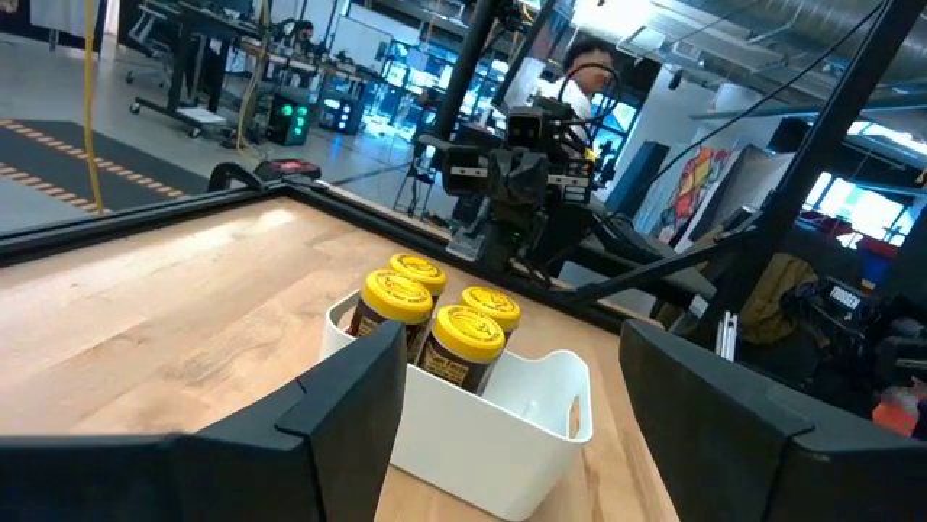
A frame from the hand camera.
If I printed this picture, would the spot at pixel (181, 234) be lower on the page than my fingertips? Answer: no
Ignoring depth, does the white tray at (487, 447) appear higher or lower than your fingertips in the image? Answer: lower
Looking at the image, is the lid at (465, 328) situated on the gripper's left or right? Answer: left
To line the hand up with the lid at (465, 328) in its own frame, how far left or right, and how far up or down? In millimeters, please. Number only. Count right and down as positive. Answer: (-12, 85)
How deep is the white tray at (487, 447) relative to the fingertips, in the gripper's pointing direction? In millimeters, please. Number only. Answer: 145
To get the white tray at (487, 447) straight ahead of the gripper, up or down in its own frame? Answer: down
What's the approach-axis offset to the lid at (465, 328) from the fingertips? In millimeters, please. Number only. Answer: 173
